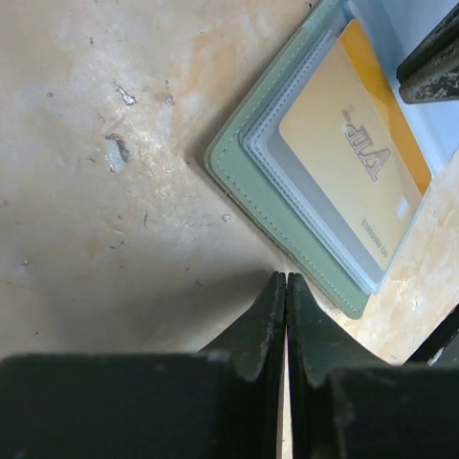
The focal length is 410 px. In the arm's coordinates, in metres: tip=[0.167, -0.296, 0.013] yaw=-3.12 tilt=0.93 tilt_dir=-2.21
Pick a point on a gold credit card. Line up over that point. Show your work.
Gold credit card: at (345, 133)
Spot straight below the gripper: (276, 279)
Offset right in the picture: about 0.022 m
Offset up in the picture: about 0.053 m
Picture right, in the arm's axes = (cos(yaw), sin(yaw)) = (cos(-3.12), sin(-3.12)) = (-1.000, -0.022)
Picture up, in the arm's axes = (-sin(yaw), cos(yaw)) = (0.022, -1.000)
Move = offset right * picture right + offset up * picture up = 0.022 * (-1.000, -0.022) + 0.053 * (0.022, -1.000) = (-0.021, -0.053) m
Target = tip + move = (0.167, -0.296) + (-0.021, -0.053) = (0.146, -0.349) m
Length of the move = sqrt((-0.021)^2 + (-0.053)^2) = 0.057 m
Lined up already (within 0.02 m)? 0.057 >= 0.02, so no
